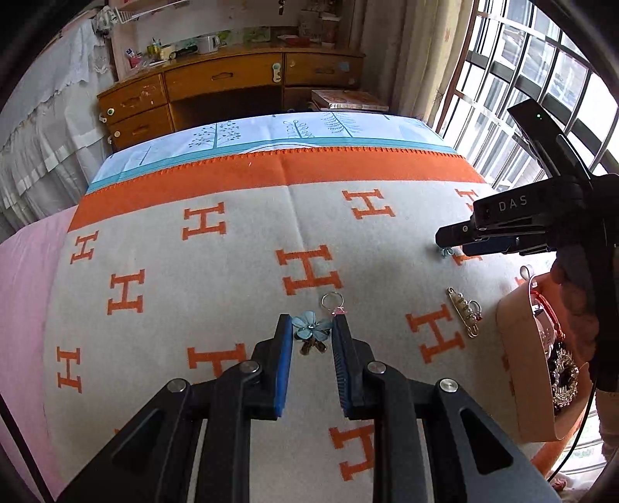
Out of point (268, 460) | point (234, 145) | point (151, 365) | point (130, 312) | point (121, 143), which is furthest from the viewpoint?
point (121, 143)

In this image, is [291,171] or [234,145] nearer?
[291,171]

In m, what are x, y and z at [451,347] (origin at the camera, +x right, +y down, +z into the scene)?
(0.121, 0.072, 0.166)

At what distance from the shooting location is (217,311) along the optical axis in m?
0.174

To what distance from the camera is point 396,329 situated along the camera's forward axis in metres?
0.175

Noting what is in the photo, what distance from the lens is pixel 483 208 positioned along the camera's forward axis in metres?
0.122

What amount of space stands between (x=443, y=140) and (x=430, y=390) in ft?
1.598

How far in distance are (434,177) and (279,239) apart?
243 millimetres

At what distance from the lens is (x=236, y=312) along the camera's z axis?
6.89 inches

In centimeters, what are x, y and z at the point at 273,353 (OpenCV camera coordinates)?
(-1.3, 3.5, 8.7)

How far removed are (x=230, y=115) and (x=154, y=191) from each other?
0.850 m

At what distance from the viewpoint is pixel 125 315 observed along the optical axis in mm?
162

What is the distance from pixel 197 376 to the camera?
5.73 inches

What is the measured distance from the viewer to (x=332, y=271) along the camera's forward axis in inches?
7.86

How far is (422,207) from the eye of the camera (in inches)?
9.96

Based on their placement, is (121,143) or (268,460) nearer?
(268,460)

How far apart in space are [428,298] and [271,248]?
0.146 m

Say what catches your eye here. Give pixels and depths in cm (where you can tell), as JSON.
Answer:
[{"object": "barred windows", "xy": [518, 89]}, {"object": "blanket", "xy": [240, 271], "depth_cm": 19.4}]
